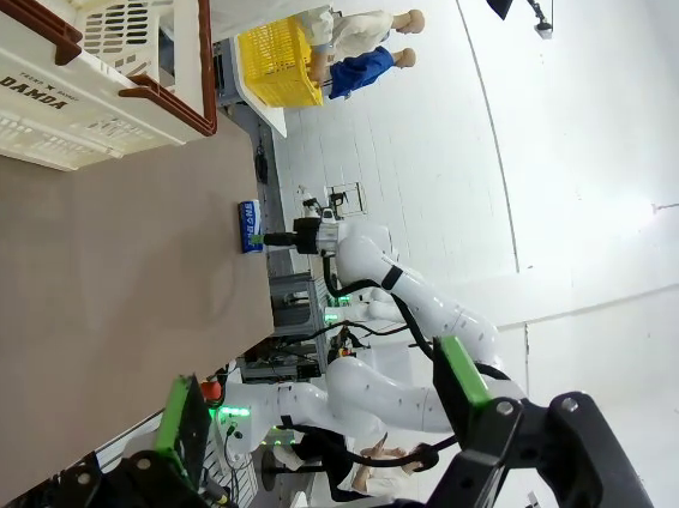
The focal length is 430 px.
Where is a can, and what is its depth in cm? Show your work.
Location: (250, 227)
Edge pixels: (248, 201), (252, 252)
Apparent span = sqrt((252 - 248)^2 + (252 - 201)^2) = 51 px
Real span: about 12.9 cm
Distance = focal length * real span / apparent span = 430 * 12.9 / 51 = 108.8 cm
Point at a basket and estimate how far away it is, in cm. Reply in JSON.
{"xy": [31, 101], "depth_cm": 28.7}
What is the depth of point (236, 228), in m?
1.05
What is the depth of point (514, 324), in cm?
425.8
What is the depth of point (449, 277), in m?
4.49
